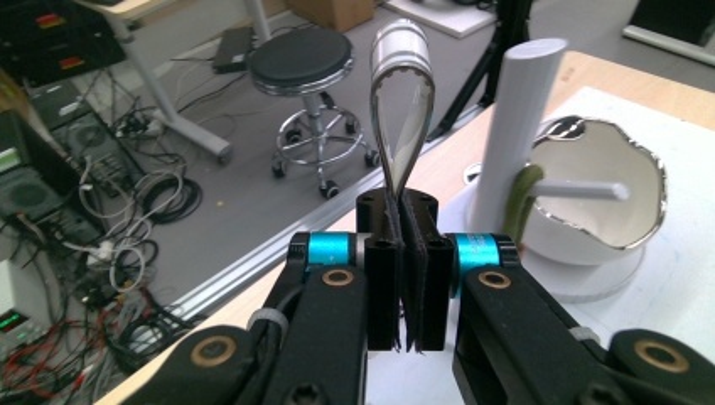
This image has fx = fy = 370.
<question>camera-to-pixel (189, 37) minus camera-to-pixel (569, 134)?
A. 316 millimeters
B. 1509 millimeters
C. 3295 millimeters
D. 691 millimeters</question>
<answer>B. 1509 millimeters</answer>
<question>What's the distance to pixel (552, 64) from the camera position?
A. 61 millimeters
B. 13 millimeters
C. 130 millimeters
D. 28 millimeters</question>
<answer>C. 130 millimeters</answer>
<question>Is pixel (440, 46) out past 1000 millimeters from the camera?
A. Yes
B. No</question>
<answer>A. Yes</answer>
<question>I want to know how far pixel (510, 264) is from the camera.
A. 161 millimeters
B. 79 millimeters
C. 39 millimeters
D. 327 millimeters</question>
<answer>B. 79 millimeters</answer>
